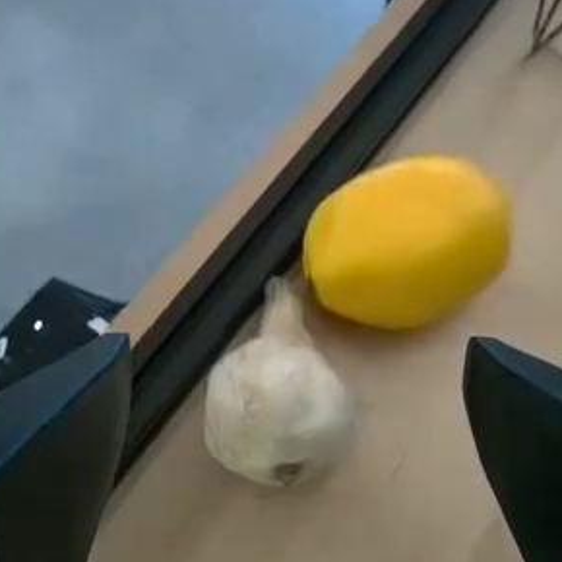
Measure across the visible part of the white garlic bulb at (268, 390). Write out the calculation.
Actual span ≈ 3.8 cm
Edges: (203, 426), (326, 360)
Apparent span = sqrt((326 - 203)^2 + (426 - 360)^2) = 140 px
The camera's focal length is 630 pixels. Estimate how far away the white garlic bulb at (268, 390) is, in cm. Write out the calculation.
Depth = focal length * actual span / apparent span = 630 * 3.8 / 140 = 17.1 cm
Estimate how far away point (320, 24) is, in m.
1.370
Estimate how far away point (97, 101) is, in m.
1.318
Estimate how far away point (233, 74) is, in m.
1.329
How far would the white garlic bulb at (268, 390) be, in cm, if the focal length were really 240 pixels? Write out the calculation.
Depth = focal length * actual span / apparent span = 240 * 3.8 / 140 = 6.5 cm
